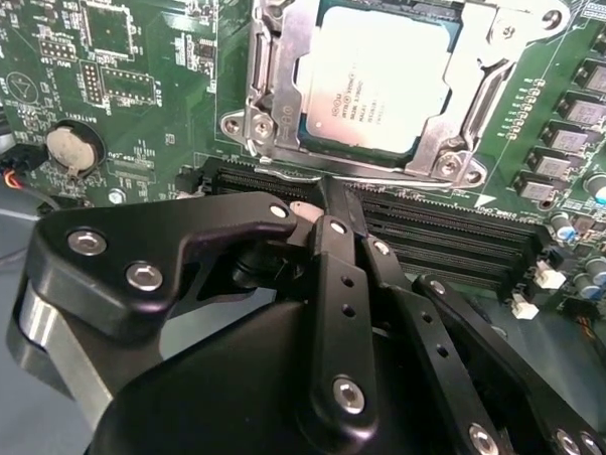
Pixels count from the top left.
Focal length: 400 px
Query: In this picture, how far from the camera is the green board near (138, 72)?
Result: approx. 0.146 metres
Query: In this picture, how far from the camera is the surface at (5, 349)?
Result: approx. 0.142 metres
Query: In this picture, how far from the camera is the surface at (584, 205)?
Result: approx. 0.154 metres
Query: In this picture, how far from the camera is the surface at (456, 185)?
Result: approx. 0.155 metres
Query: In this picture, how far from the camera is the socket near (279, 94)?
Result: approx. 0.136 metres
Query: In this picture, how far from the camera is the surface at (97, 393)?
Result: approx. 0.064 metres
